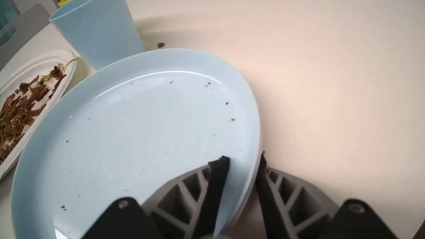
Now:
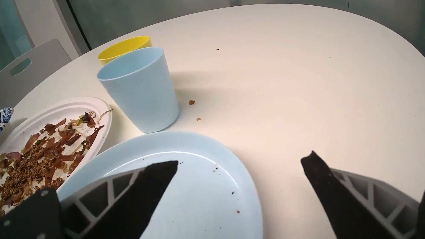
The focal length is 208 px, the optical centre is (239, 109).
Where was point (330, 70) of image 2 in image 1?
[319, 5]
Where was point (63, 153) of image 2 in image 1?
[32, 109]
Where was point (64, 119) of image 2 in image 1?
[37, 76]
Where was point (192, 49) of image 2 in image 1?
out of view
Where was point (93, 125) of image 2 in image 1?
[60, 78]
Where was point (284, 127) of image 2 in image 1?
[260, 64]
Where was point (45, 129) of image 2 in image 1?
[19, 89]
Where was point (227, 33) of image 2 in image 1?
out of view
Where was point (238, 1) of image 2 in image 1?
out of view
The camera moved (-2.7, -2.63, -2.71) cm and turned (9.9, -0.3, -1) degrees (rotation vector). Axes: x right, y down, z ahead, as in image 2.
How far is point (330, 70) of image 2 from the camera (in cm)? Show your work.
Match in image 1: (319, 5)
Lens distortion: too large to triangulate
Depth by eye ≈ 29.3 cm
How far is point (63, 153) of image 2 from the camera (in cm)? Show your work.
Match in image 1: (32, 109)
Lens distortion: too large to triangulate
Depth by eye ≈ 24.5 cm
